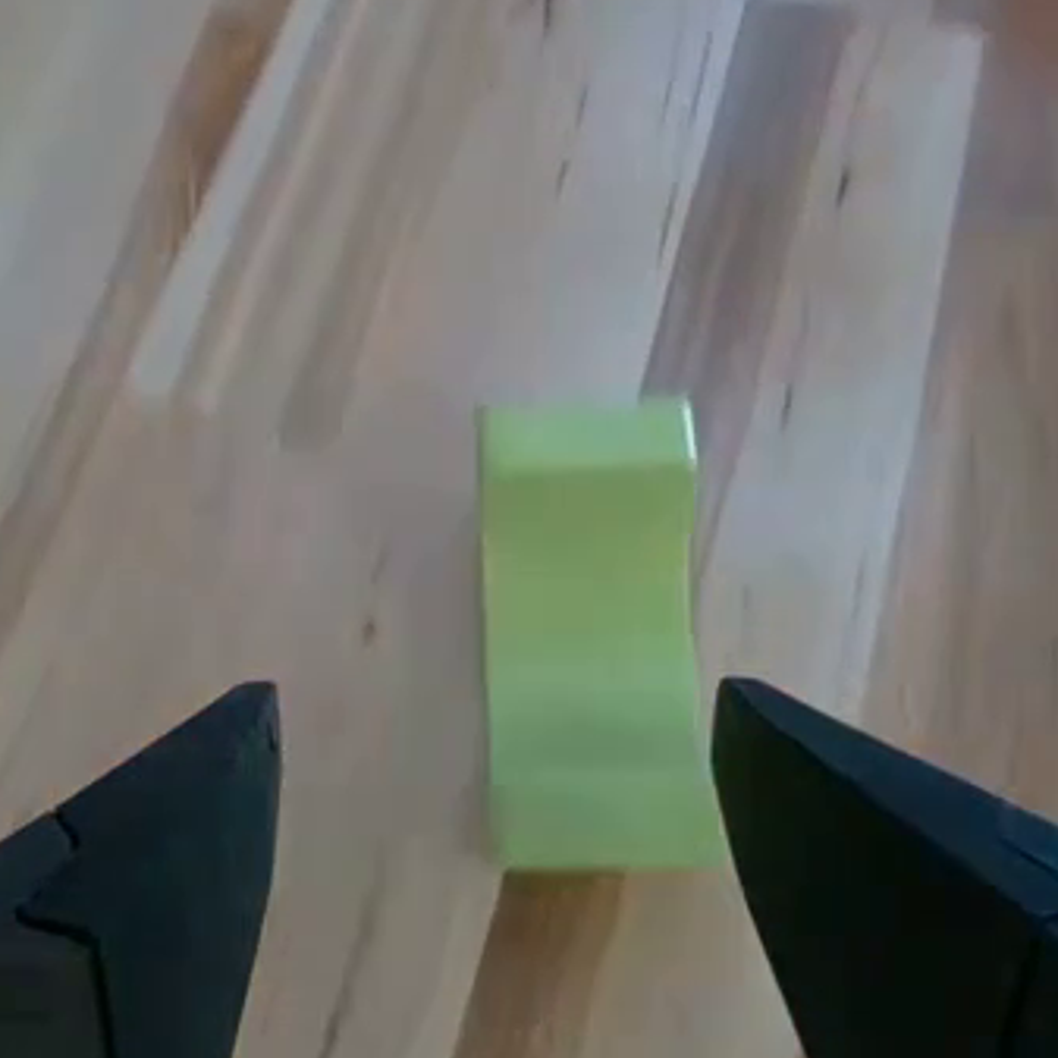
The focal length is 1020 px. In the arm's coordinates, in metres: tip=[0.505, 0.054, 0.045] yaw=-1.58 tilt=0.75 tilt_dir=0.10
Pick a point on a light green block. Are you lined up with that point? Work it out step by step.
Light green block: pixel (591, 623)
Where the gripper would land if lowered vertically: (511, 772)
Offset right in the picture ~ 0.012 m
Offset up in the picture ~ 0.020 m
Picture right, in the arm's axes = (cos(yaw), sin(yaw)) = (cos(-1.58), sin(-1.58)) = (-0.009, -1.000)
Picture up, in the arm's axes = (-sin(yaw), cos(yaw)) = (1.000, -0.009)
Move = offset right * picture right + offset up * picture up = 0.012 * (-0.009, -1.000) + 0.020 * (1.000, -0.009) = (0.020, -0.012) m
Goal = tip + move = (0.505, 0.054) + (0.020, -0.012) = (0.525, 0.042) m
Distance to move = sqrt(0.020**2 + (-0.012)**2) = 0.023 m
Lined up (within 0.02 m)? 0.023 >= 0.02, so no
